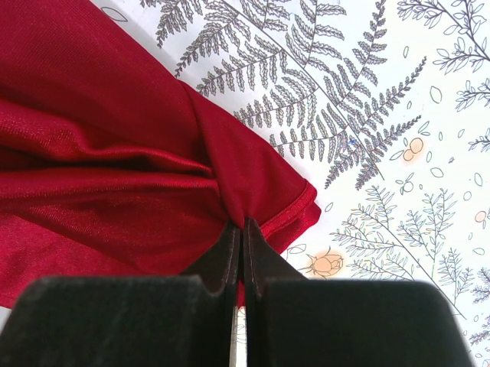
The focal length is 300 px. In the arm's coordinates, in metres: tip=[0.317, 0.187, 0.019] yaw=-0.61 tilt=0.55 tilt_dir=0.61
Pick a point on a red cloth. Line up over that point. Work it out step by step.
Red cloth: at (126, 171)
Where the gripper would land: (239, 219)
Offset right in the picture: about -0.049 m
Offset up in the picture: about 0.033 m
Picture right, in the arm's axes = (cos(yaw), sin(yaw)) = (cos(-0.61), sin(-0.61)) = (0.820, -0.573)
Picture up, in the arm's axes = (-sin(yaw), cos(yaw)) = (0.573, 0.820)
Move = offset right * picture right + offset up * picture up = -0.049 * (0.820, -0.573) + 0.033 * (0.573, 0.820) = (-0.021, 0.055) m
Goal = tip + move = (0.317, 0.187) + (-0.021, 0.055) = (0.296, 0.242) m
Distance to move = sqrt((-0.021)^2 + 0.055^2) = 0.059 m
Lined up already (within 0.02 m)? 0.059 >= 0.02, so no
